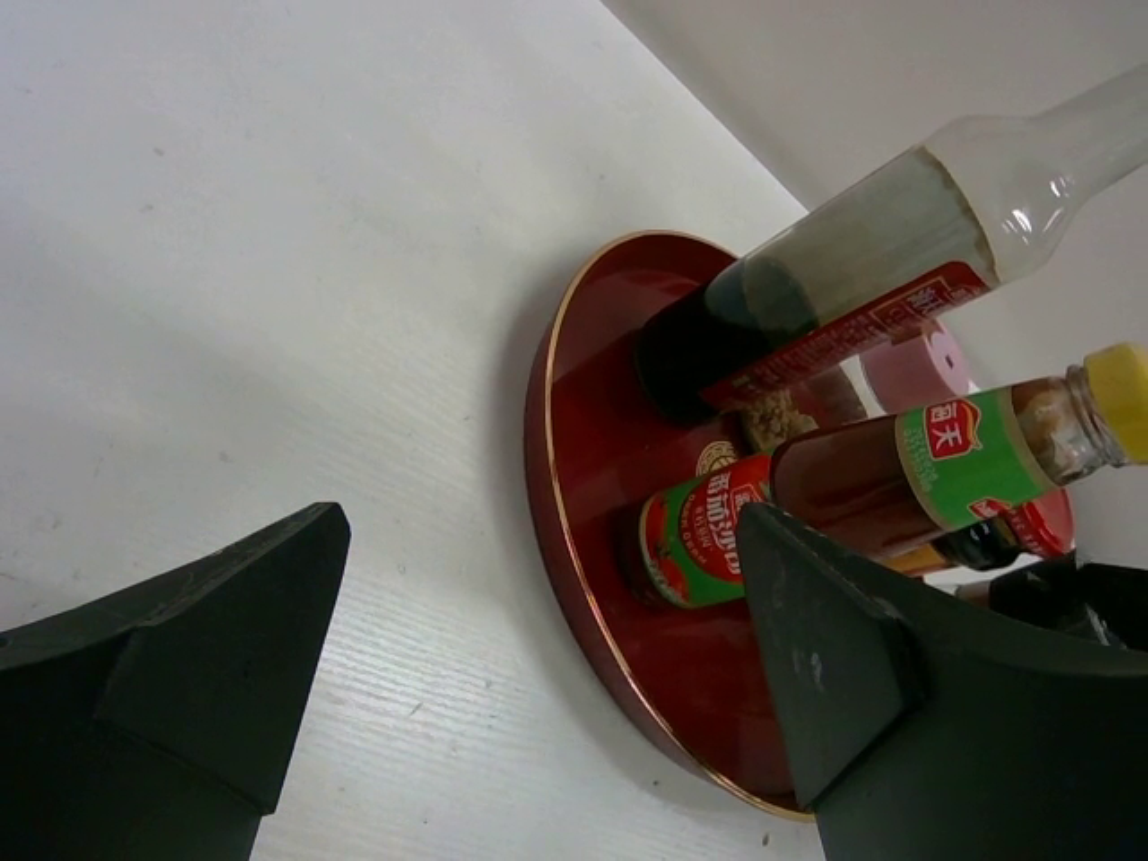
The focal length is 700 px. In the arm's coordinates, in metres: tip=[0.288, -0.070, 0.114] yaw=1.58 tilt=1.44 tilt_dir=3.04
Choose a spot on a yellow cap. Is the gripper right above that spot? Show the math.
Yellow cap: at (1118, 368)
Going straight down, the gripper lands at: (332, 618)
Offset right in the image ≈ 0.124 m
Offset up in the image ≈ 0.048 m
Image right, in the arm's axes = (cos(yaw), sin(yaw)) = (cos(1.58), sin(1.58)) = (-0.009, 1.000)
Image up, in the arm's axes = (-sin(yaw), cos(yaw)) = (-1.000, -0.009)
Move = offset right * image right + offset up * image up = 0.124 * (-0.009, 1.000) + 0.048 * (-1.000, -0.009) = (-0.049, 0.124) m
New position = tip + move = (0.288, -0.070) + (-0.049, 0.124) = (0.239, 0.054) m
Length of the move = sqrt((-0.049)^2 + 0.124^2) = 0.133 m
Lined up (within 0.02 m)? 0.133 >= 0.02, so no
